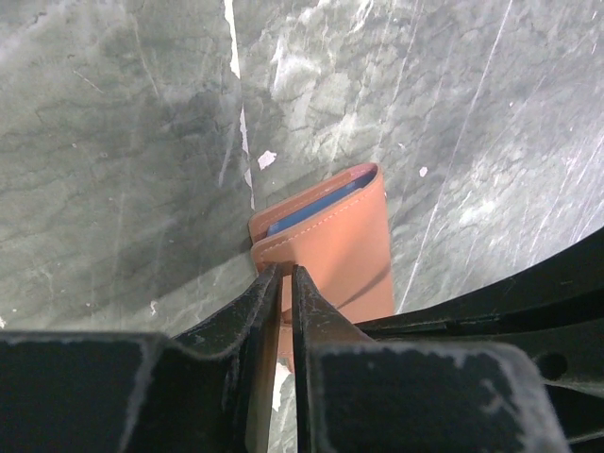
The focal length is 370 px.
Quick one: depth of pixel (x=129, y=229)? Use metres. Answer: about 0.128 metres
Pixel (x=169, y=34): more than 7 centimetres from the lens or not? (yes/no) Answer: yes
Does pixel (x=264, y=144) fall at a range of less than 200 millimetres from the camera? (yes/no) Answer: yes
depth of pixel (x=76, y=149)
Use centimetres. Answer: about 11.0 centimetres
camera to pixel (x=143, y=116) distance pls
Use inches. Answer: about 4.7 inches
